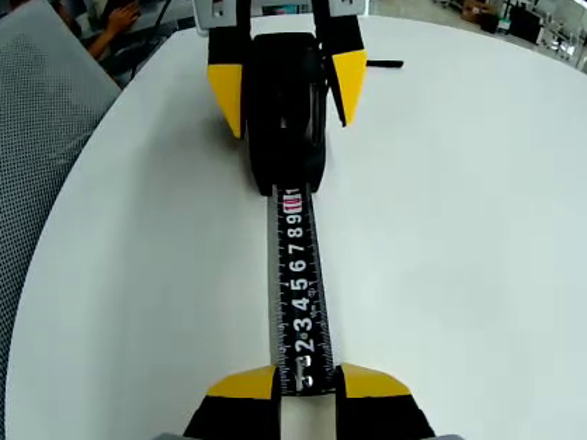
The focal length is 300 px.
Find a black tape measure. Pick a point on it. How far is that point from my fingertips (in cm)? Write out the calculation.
Where the fingertips would meet: at (319, 363), depth: about 12.5 cm
Black tape measure: at (304, 357), depth: about 11.8 cm
Ahead = object depth - fingertip depth = 11.8 - 12.5 = -0.7 cm
Right of the fingertips: about -0.7 cm
Down from the fingertips: about -0.7 cm
Straight-line distance = sqrt(ahead^2 + right^2 + down^2) = sqrt((-0.7)^2 + (-0.7)^2 + (-0.7)^2) = 1.2 cm
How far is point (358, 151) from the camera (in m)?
0.206
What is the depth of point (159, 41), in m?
1.100
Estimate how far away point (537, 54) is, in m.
0.450
